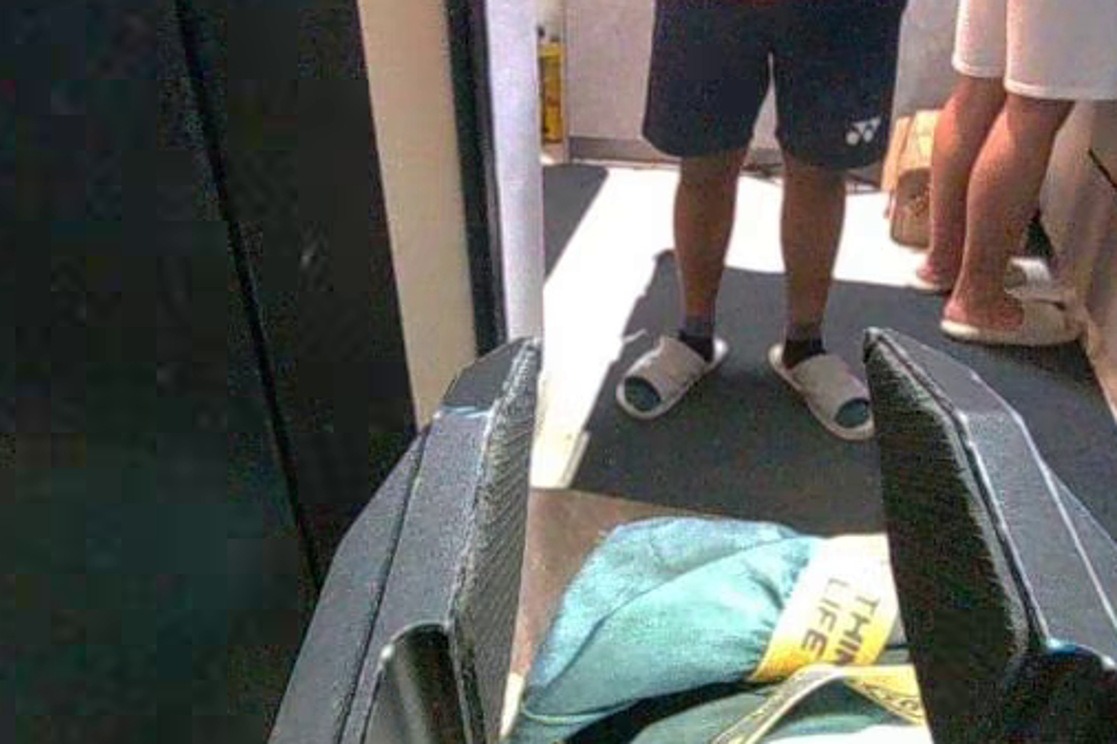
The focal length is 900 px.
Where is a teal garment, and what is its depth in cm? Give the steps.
Pixel: (672, 610)
Edges: (533, 667), (822, 544)
Size in pixels = sqrt((822 - 533)^2 + (667 - 544)^2) = 314 px
Real size: about 11.6 cm
Distance = focal length * real size / size in pixels = 900 * 11.6 / 314 = 33.2 cm
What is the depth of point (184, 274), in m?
0.261
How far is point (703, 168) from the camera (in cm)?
139.6
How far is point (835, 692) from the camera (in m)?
0.293
